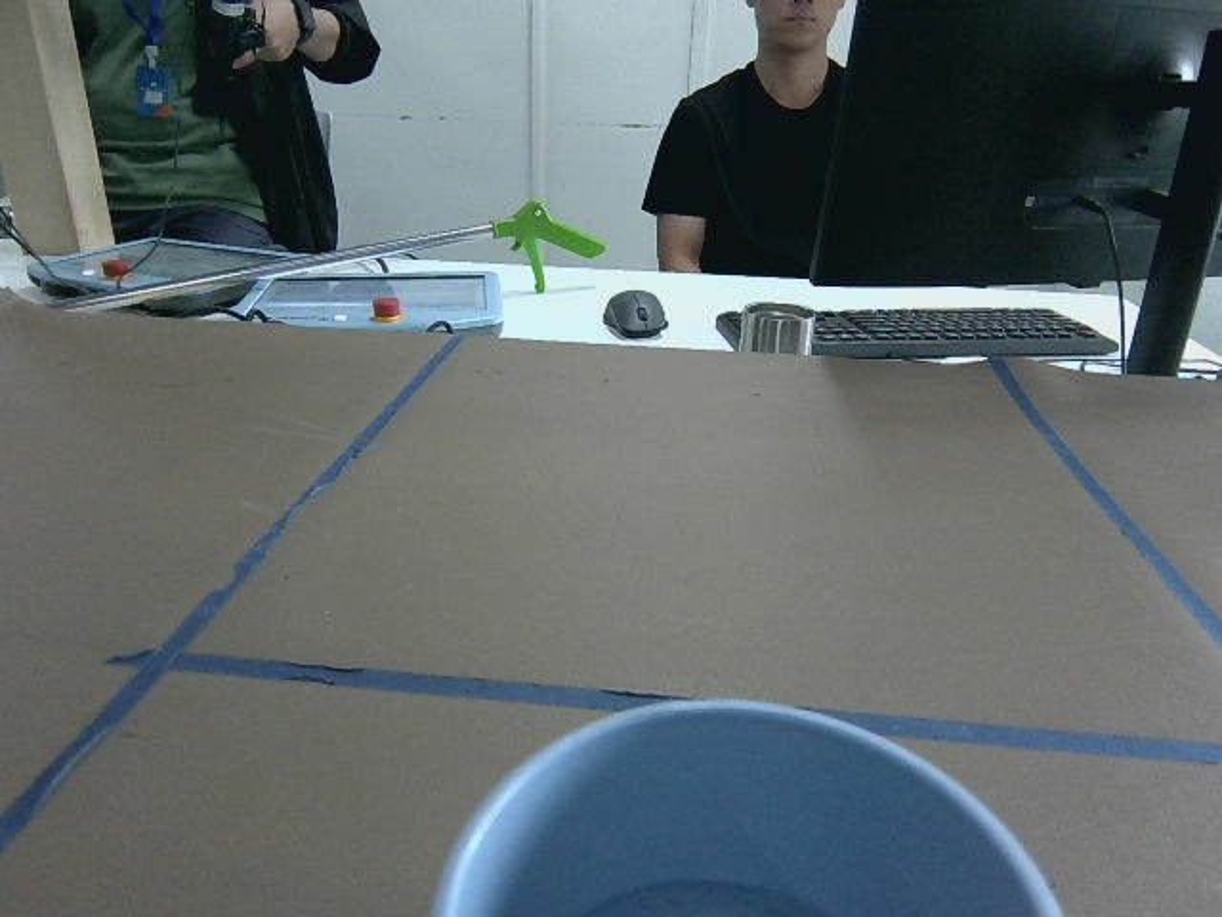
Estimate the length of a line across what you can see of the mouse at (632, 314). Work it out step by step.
Actual span: about 7.2 cm
Edges: (604, 314), (663, 314)
Span in pixels = 663 - 604 = 59 px
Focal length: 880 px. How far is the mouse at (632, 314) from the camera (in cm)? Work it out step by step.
Distance = focal length * actual span / span in pixels = 880 * 7.2 / 59 = 107.4 cm
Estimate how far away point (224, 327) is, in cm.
67.7
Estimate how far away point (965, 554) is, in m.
0.402
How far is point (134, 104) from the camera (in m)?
1.492
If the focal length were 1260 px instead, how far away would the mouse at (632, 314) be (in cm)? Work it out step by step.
Distance = focal length * actual span / span in pixels = 1260 * 7.2 / 59 = 153.8 cm
